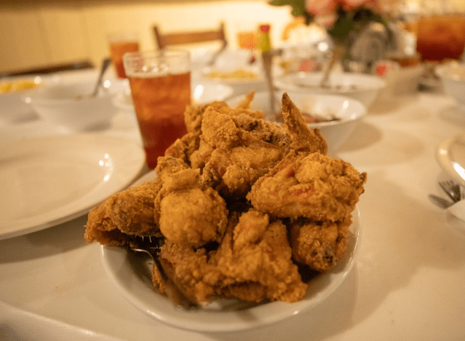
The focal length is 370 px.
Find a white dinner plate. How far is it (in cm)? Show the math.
Pixel: (223, 309)
Edges: (123, 294), (341, 283)
Size in the image = √((341 − 123)² + (294 − 283)²) = 218 px
Actual size ≈ 16.8 cm
Depth = focal length × actual size ÷ size in the image = 370 × 16.8 ÷ 218 = 28.5 cm
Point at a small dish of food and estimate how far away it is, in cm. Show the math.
Pixel: (334, 85)
Edges: (276, 81), (382, 88)
Size in the image = √((382 − 276)² + (88 − 81)²) = 106 px
Actual size ≈ 22.2 cm
Depth = focal length × actual size ÷ size in the image = 370 × 22.2 ÷ 106 = 77.5 cm
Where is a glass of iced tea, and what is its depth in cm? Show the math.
Pixel: (159, 97)
Edges: (155, 165), (159, 50)
Size in the image = √((159 − 155)² + (165 − 50)²) = 115 px
Actual size ≈ 15.9 cm
Depth = focal length × actual size ÷ size in the image = 370 × 15.9 ÷ 115 = 51.2 cm
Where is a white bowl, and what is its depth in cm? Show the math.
Pixel: (321, 108)
Edges: (231, 98), (359, 122)
Size in the image = √((359 − 231)² + (122 − 98)²) = 130 px
Actual size ≈ 21.1 cm
Depth = focal length × actual size ÷ size in the image = 370 × 21.1 ÷ 130 = 60.1 cm
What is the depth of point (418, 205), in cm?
43.3
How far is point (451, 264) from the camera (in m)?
0.351
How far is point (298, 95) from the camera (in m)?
0.646
